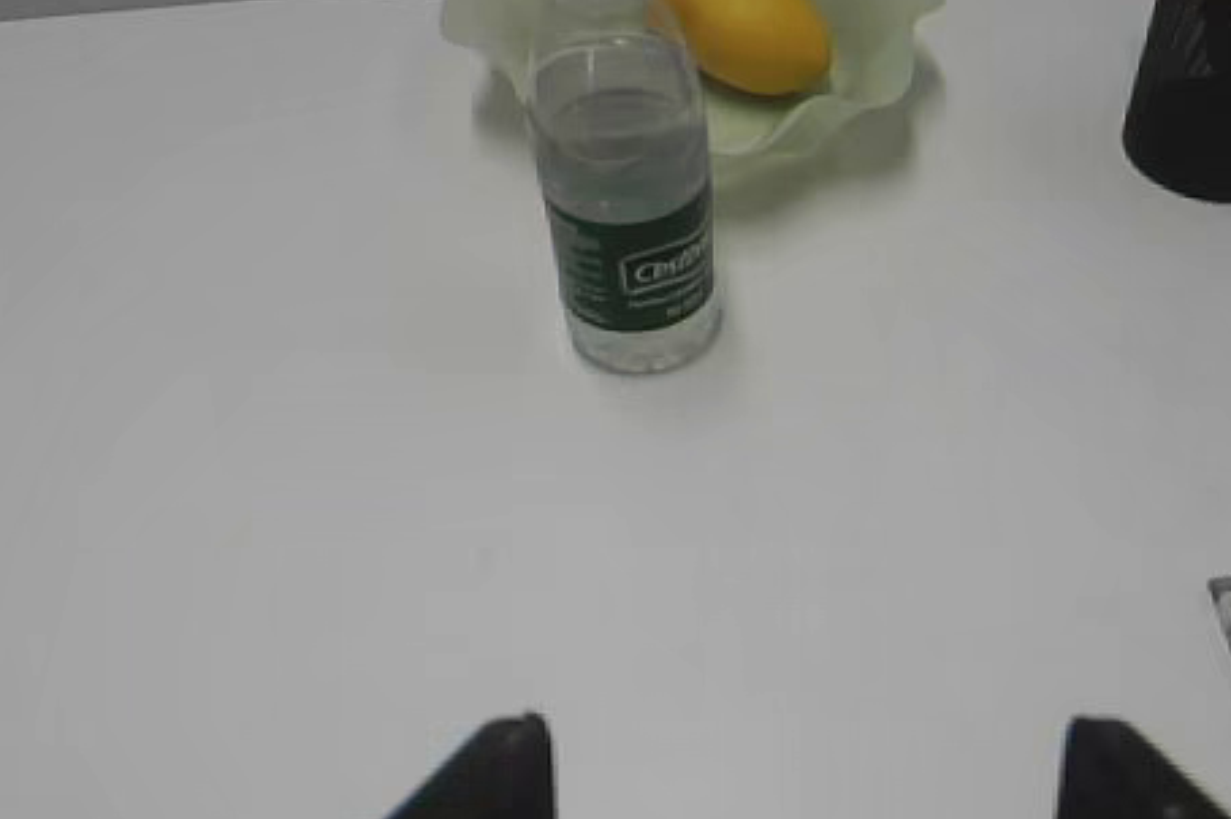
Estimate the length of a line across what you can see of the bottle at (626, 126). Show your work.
True size: about 5.4 cm
Edge pixels: (536, 140), (702, 116)
Size in pixels = sqrt((702 - 536)^2 + (140 - 116)^2) = 168 px
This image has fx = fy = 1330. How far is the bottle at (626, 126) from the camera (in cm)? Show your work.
Depth = focal length * true size / size in pixels = 1330 * 5.4 / 168 = 42.8 cm
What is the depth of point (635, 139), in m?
0.424
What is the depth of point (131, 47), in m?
0.633
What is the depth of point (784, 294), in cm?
53.0
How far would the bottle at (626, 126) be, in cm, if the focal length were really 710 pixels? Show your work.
Depth = focal length * true size / size in pixels = 710 * 5.4 / 168 = 22.8 cm
